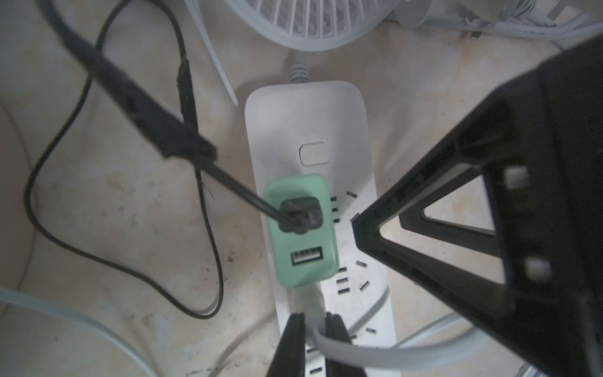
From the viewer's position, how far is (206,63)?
5.04 inches

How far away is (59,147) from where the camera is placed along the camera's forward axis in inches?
4.54

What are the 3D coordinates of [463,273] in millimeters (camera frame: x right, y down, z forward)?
(54, 26, 72)

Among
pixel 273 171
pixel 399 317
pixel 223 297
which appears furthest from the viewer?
pixel 399 317

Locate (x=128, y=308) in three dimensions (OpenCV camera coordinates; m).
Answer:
(-0.105, 0.066, 0.126)

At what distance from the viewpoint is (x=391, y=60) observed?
0.512 ft

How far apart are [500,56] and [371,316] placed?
220mm

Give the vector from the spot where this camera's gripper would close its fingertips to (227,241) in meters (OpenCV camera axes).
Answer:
(-0.049, -0.020, 0.041)

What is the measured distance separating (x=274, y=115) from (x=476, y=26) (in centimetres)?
17.7

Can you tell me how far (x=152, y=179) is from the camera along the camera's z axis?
126 mm

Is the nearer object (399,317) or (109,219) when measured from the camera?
(109,219)

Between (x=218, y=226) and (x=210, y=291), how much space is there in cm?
3.9

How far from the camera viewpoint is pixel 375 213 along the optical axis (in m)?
0.092

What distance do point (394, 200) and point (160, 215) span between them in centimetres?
13.0

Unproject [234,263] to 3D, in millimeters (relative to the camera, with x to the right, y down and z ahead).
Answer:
(-45, 44, 137)

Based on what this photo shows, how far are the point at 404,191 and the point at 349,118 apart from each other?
6.0 cm

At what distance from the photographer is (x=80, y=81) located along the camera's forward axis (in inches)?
4.58

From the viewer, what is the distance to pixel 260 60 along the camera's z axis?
134 mm

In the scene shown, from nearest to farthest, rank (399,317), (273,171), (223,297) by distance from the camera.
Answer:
(273,171)
(223,297)
(399,317)

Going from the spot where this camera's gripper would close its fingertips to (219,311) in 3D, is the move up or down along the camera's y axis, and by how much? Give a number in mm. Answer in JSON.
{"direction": "down", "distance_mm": 22}

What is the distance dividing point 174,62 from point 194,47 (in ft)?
0.048

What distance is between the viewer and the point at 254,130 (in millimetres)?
111

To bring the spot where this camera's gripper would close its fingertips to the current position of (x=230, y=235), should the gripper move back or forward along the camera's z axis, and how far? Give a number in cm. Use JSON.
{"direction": "forward", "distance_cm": 4.1}

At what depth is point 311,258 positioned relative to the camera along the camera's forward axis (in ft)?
0.282

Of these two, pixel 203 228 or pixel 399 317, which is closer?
pixel 203 228

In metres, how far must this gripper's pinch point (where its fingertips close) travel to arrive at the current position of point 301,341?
0.023
